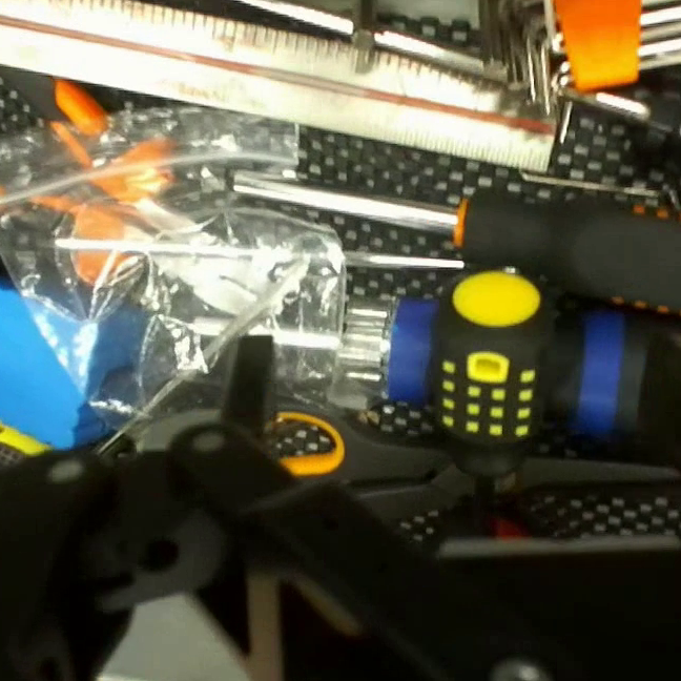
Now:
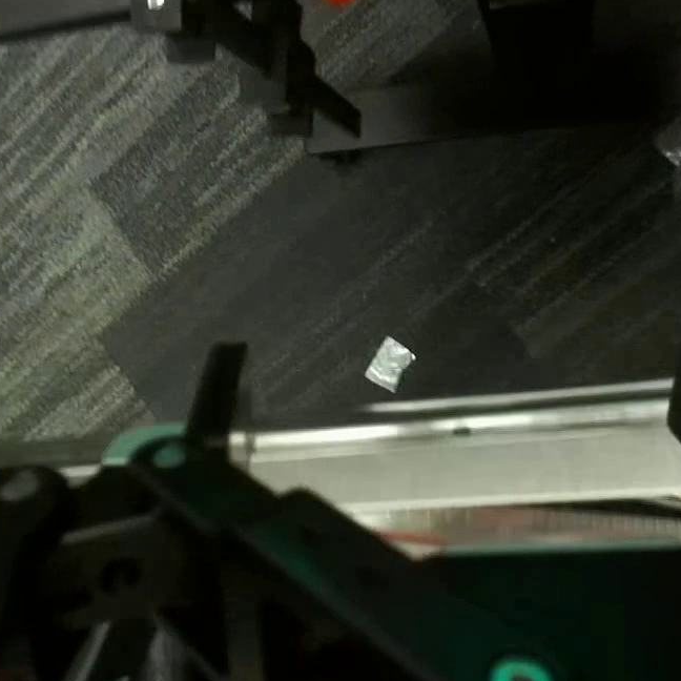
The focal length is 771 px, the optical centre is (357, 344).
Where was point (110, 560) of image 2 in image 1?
on the gripper
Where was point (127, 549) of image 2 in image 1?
on the gripper
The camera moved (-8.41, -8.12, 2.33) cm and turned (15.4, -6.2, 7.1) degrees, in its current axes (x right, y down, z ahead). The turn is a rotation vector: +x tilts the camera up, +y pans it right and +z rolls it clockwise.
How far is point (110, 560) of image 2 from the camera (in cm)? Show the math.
In image 1: it moves with the camera, so can't triangulate
Depth by eye: about 9.8 cm
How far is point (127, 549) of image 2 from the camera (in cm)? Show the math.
In image 1: it moves with the camera, so can't triangulate
Depth by eye: about 9.8 cm
